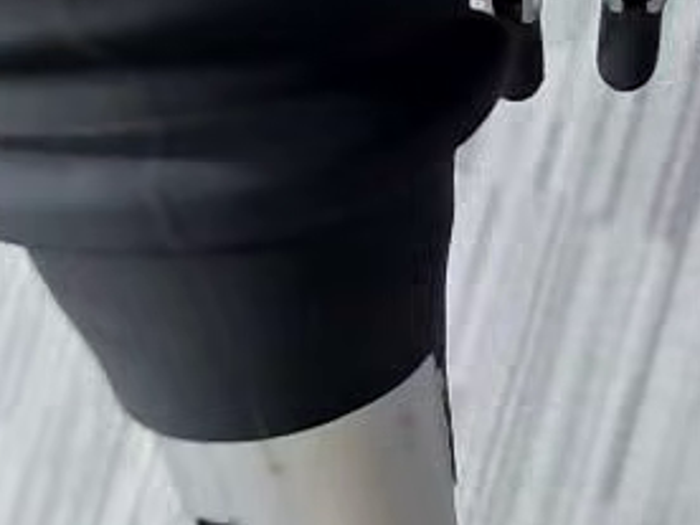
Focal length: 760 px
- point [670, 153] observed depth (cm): 66
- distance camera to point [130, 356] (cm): 7
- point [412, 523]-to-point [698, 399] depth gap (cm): 52
